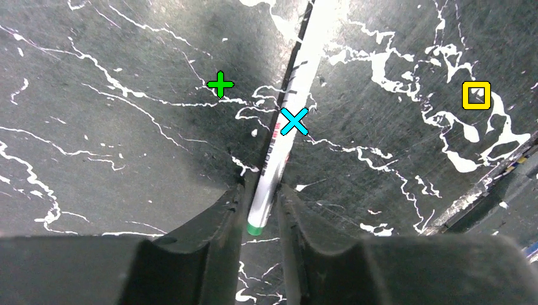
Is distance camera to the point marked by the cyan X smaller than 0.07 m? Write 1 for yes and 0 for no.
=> 0
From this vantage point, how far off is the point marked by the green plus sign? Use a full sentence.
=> The point marked by the green plus sign lies at roughly 0.122 m from the camera.
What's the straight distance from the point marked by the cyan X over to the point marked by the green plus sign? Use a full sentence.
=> The actual distance between the point marked by the cyan X and the point marked by the green plus sign is close to 0.038 m.
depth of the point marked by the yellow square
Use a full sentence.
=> The point marked by the yellow square is at a depth of 0.140 m.
